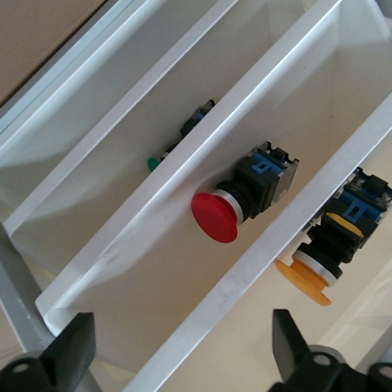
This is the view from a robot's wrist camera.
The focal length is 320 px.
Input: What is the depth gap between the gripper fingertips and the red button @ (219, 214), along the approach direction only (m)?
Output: approximately 0.042 metres
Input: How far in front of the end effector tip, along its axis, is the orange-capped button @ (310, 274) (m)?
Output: approximately 0.024 metres
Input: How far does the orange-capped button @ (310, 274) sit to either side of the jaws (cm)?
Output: right 7.3 centimetres
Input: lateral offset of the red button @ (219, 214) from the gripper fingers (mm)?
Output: right 19 millimetres
